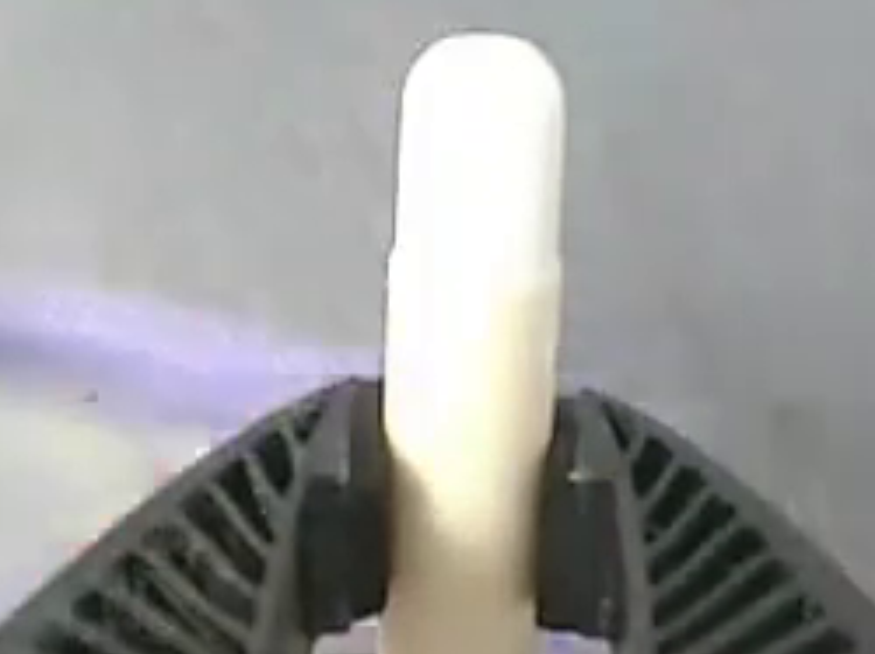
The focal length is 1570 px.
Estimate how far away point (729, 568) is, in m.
0.11
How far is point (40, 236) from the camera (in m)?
0.45
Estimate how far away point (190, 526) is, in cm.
10.9
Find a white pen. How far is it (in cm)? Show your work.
Position in the image: (467, 389)
Edge pixels: (391, 523), (534, 528)
Size in the image = √((534 − 391)² + (528 − 523)²) = 143 px
Physical size ≈ 1.1 cm
Depth = focal length × physical size ÷ size in the image = 1570 × 1.1 ÷ 143 = 12.1 cm
